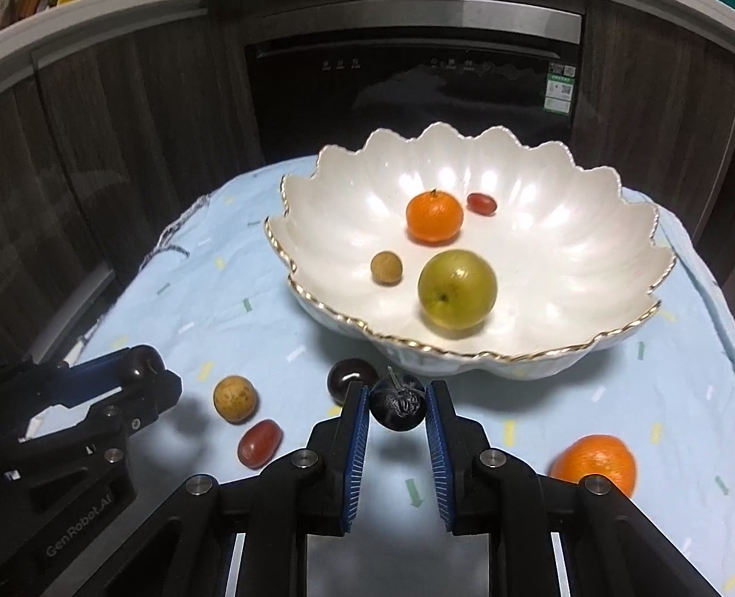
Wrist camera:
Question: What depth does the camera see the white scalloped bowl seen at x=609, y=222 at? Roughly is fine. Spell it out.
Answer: Two hundred thirty-one millimetres

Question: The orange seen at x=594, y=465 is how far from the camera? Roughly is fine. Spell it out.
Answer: One hundred seventeen millimetres

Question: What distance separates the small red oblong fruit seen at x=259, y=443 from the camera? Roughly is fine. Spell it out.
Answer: One hundred sixty-six millimetres

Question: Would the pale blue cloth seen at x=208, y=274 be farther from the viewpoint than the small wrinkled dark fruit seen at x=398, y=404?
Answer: Yes

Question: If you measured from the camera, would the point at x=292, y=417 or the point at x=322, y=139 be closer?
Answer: The point at x=292, y=417

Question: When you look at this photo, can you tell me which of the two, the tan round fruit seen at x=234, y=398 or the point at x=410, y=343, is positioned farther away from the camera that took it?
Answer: The tan round fruit seen at x=234, y=398

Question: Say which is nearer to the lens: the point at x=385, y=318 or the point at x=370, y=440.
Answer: The point at x=370, y=440

